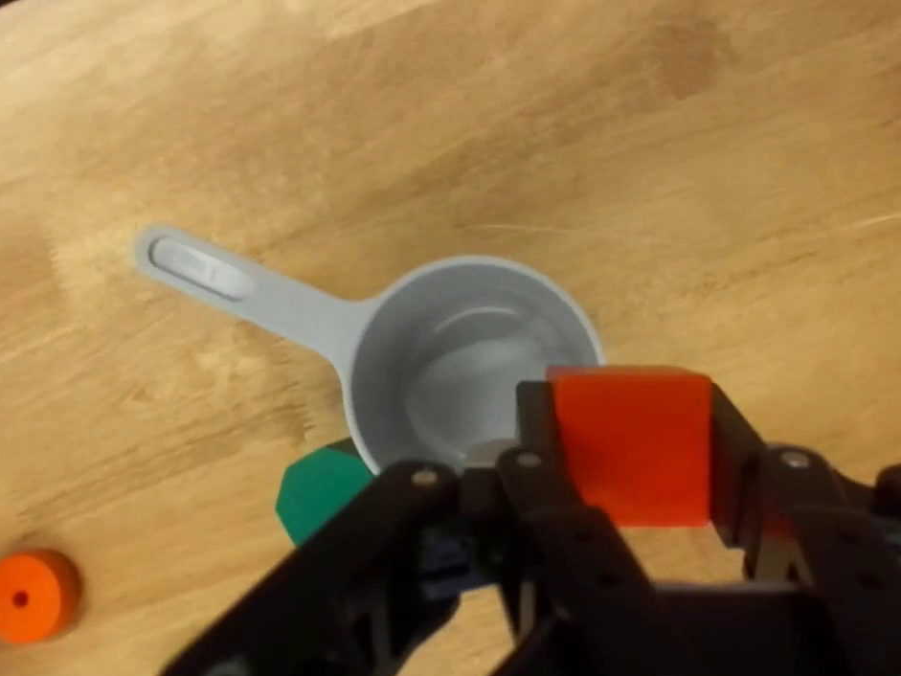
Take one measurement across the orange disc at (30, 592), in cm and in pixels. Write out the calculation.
Actual size ≈ 3.7 cm
Edges: (30, 551), (30, 642)
Size in the image = 642 - 551 = 91 px
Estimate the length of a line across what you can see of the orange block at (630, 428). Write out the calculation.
Actual size ≈ 3.3 cm
Edges: (630, 367), (630, 525)
Size in the image = 525 - 367 = 158 px
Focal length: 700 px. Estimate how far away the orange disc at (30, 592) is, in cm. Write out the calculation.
Distance from the camera = focal length · actual size / size in the image = 700 · 3.7 / 91 = 28.5 cm
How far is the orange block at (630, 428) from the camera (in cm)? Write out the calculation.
Distance from the camera = focal length · actual size / size in the image = 700 · 3.3 / 158 = 14.6 cm
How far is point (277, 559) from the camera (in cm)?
29.0
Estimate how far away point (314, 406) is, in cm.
29.1
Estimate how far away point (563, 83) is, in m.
0.287
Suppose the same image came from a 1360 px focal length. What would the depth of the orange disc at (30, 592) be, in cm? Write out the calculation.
Distance from the camera = focal length · actual size / size in the image = 1360 · 3.7 / 91 = 55.3 cm
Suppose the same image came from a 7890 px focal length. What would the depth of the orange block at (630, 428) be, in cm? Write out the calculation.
Distance from the camera = focal length · actual size / size in the image = 7890 · 3.3 / 158 = 164.8 cm
